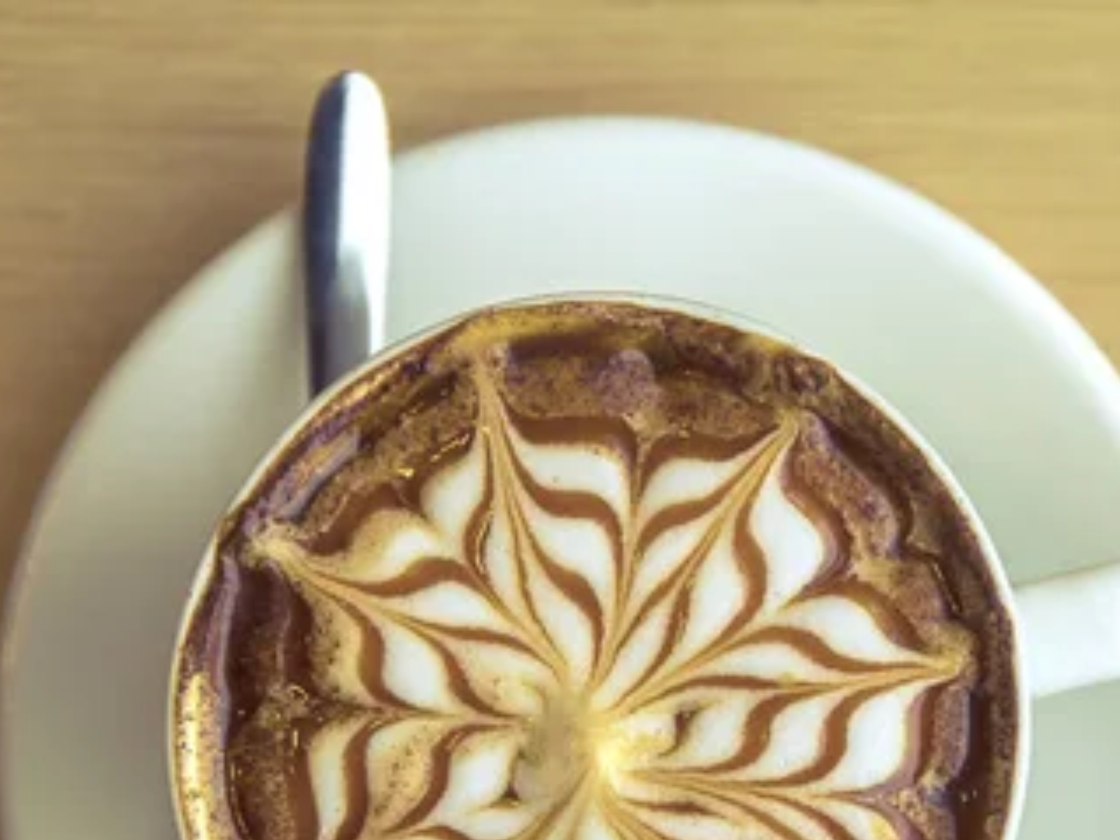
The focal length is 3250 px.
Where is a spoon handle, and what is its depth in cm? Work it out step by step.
Position in the image: (348, 229)
Edges: (341, 376), (351, 75)
Size in the image = sqrt((351 - 341)**2 + (376 - 75)**2) = 301 px
Real size ~ 3.5 cm
Depth = focal length * real size / size in the image = 3250 * 3.5 / 301 = 37.8 cm
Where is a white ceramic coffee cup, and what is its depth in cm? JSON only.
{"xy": [1041, 631], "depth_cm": 34.8}
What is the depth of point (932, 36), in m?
0.401
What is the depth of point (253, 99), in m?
0.400
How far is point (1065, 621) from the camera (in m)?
0.347
